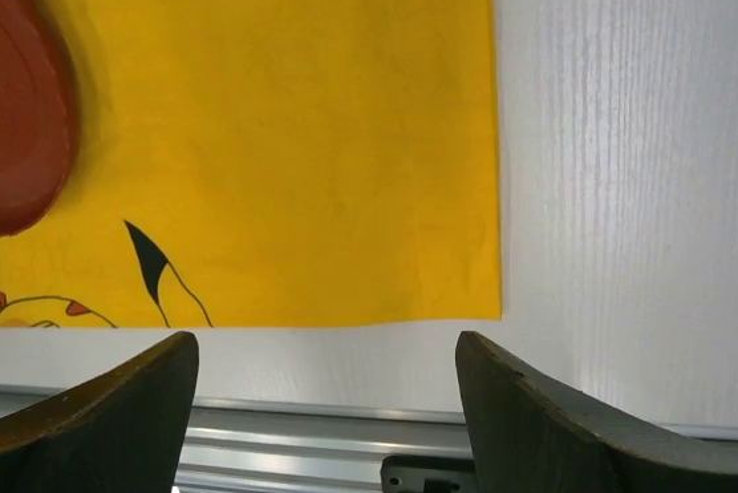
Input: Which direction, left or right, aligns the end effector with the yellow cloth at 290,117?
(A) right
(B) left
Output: B
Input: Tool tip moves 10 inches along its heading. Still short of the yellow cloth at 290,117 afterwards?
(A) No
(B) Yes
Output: A
